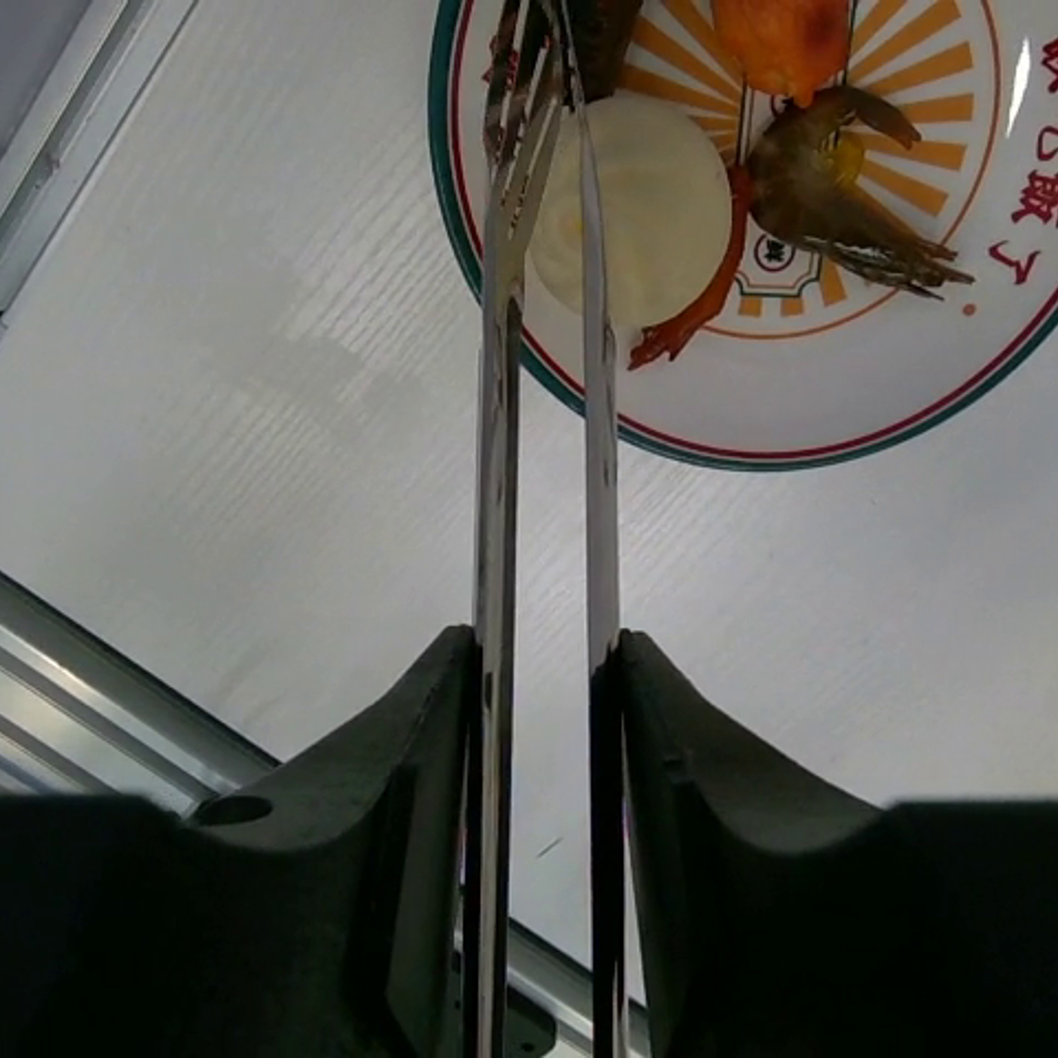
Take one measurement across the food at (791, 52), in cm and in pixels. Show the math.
True size ≈ 3.1 cm
Edge pixels: (732, 52), (847, 52)
Size in pixels = 847 - 732 = 115 px
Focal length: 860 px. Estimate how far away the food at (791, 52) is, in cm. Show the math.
Distance = focal length * true size / size in pixels = 860 * 3.1 / 115 = 23.2 cm
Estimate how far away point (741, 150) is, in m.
0.25
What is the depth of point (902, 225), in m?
0.26
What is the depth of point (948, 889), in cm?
3.2
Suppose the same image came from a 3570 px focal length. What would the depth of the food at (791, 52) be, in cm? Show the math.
Distance = focal length * true size / size in pixels = 3570 * 3.1 / 115 = 96.2 cm
